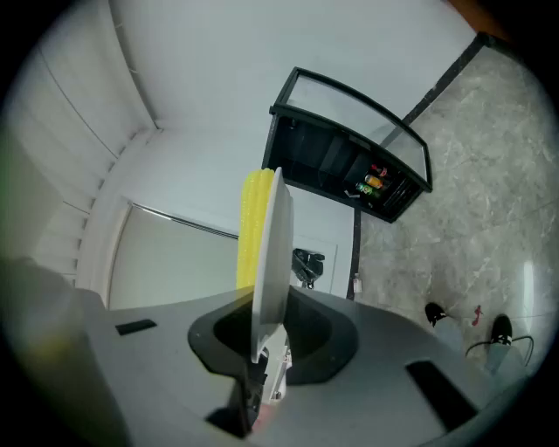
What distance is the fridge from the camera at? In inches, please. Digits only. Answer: 34.8
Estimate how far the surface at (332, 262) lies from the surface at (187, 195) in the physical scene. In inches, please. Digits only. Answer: 56.7
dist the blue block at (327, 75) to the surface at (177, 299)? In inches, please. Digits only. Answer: Blue block not found
